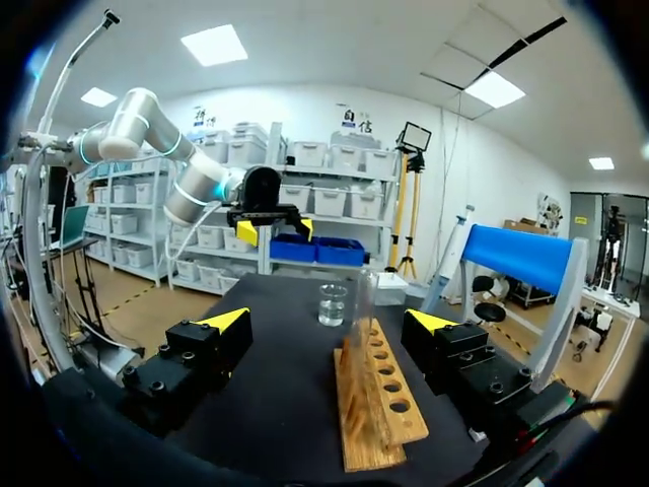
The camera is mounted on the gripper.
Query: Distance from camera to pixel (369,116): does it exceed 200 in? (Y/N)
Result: N.
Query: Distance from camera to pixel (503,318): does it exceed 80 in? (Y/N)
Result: N.
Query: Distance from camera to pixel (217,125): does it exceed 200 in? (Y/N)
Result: N.
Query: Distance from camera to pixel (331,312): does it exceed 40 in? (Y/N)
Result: N.
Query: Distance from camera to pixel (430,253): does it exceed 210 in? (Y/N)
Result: N.
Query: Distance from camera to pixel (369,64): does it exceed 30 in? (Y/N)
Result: Y.
